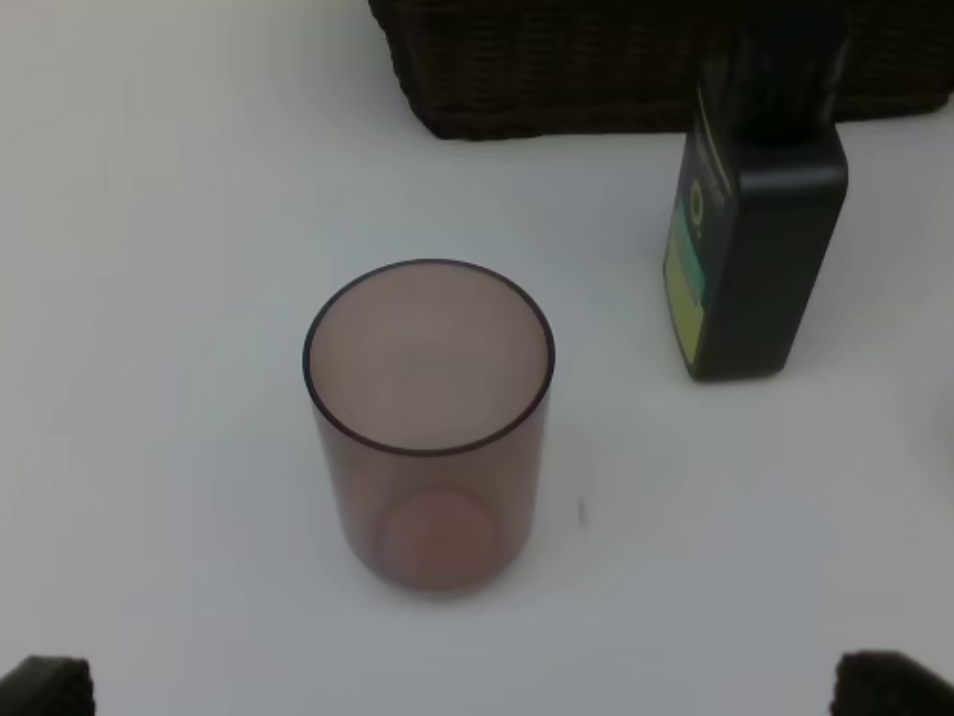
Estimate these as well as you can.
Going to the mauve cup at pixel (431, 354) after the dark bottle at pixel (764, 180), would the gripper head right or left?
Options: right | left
left
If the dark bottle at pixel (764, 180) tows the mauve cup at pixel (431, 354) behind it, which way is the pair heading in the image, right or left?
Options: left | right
right
